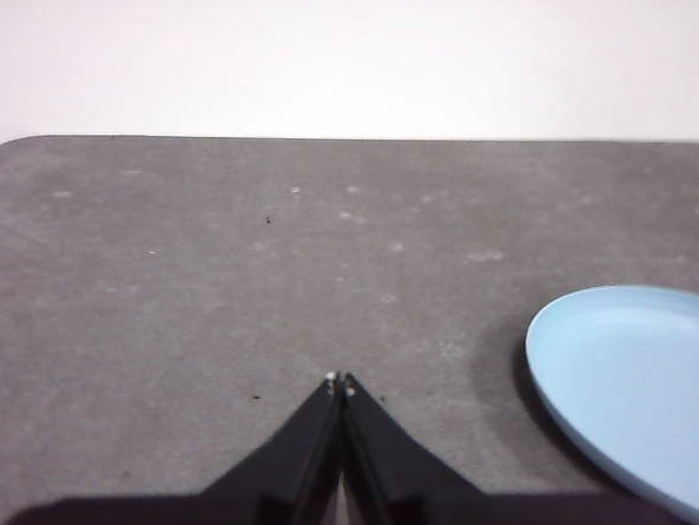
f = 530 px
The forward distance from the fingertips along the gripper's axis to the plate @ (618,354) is 19.7 cm.
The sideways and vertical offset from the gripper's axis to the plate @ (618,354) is 18.1 cm to the right and 9.4 cm down.
